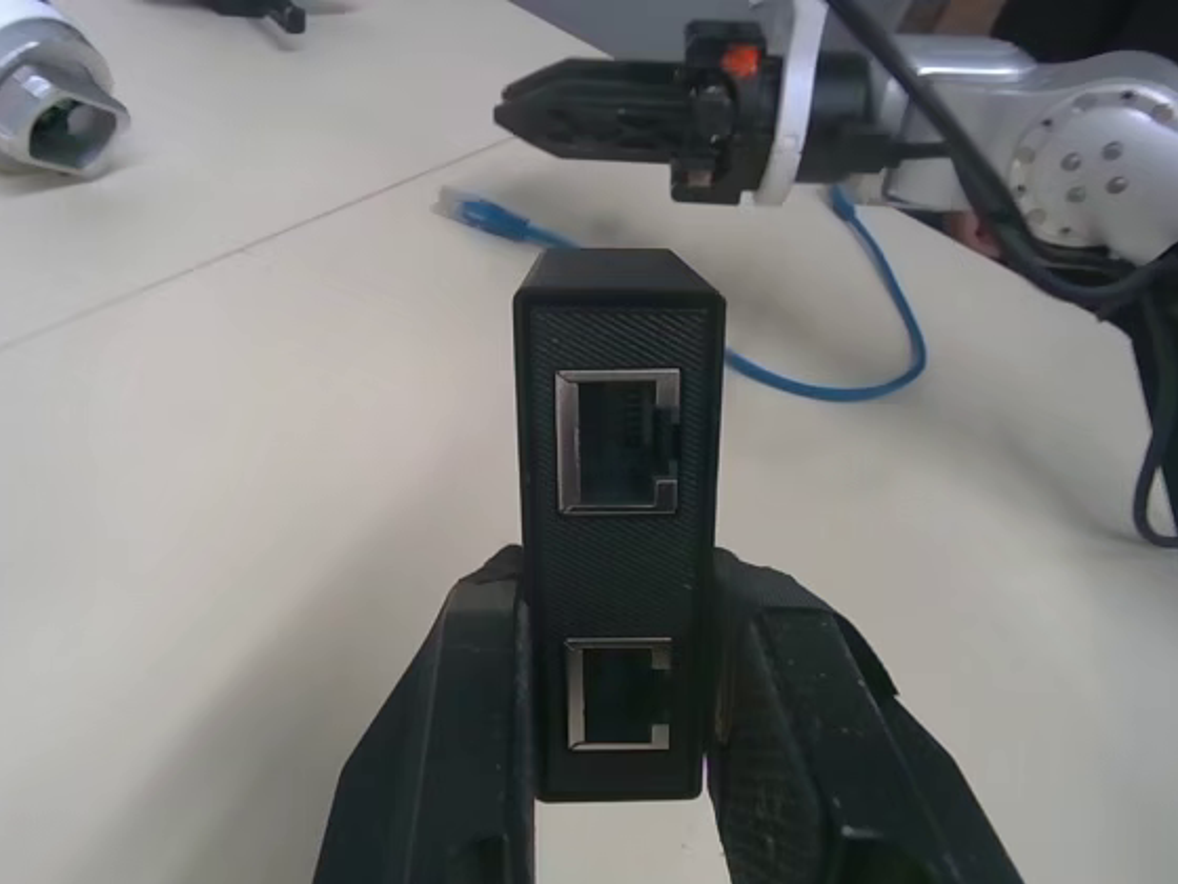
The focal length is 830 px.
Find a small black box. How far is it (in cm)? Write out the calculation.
Position in the image: (619, 331)
Opposite edges: (522, 524), (714, 524)
Apparent span = 714 - 522 = 192 px
Real span ≈ 1.9 cm
Distance from the camera = focal length × real span / apparent span = 830 × 1.9 / 192 = 8.2 cm
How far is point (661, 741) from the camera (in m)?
0.09
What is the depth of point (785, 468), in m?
0.31
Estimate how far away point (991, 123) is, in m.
0.29
